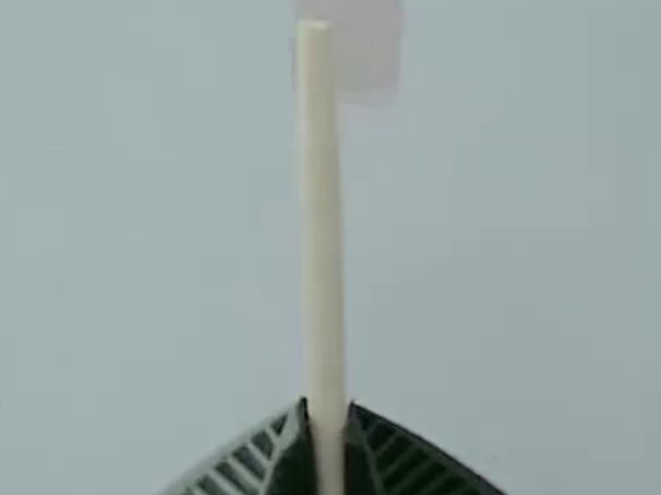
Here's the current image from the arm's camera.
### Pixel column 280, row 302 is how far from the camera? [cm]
About 37.3 cm.

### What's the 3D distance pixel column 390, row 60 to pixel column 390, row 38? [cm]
Approximately 1.0 cm.

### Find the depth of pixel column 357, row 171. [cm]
I'd say 36.4 cm.

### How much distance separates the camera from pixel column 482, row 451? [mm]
Close to 434 mm.

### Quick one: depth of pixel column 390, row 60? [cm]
Somewhere near 35.4 cm.

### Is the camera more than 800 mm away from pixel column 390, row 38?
Nope.

